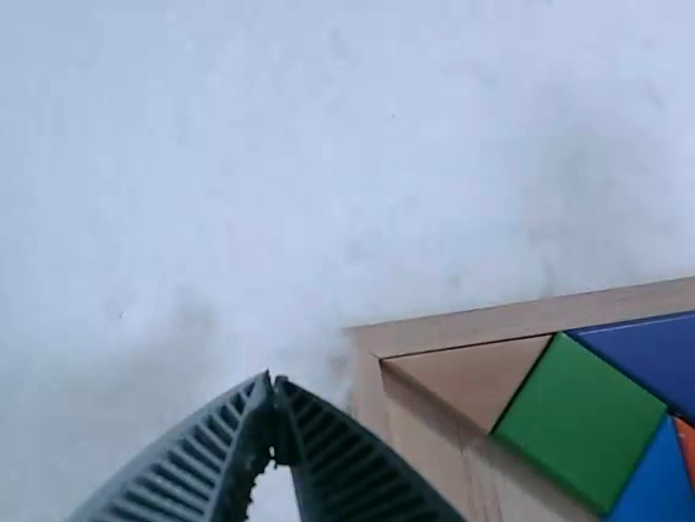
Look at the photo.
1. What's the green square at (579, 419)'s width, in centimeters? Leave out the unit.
3.3
